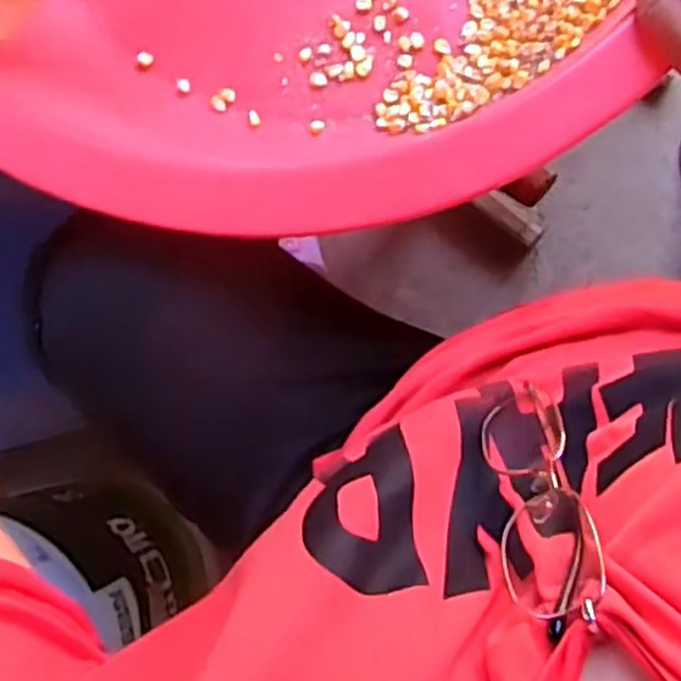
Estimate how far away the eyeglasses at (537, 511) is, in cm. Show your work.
Endpoints: (518, 389), (562, 638)
Physical span ≈ 10.2 cm
Apparent span = sqrt((562 - 518)^2 + (638 - 389)^2) = 253 px
Focal length ≈ 800 px
Distance = focal length * physical span / apparent span = 800 * 10.2 / 253 = 32.3 cm
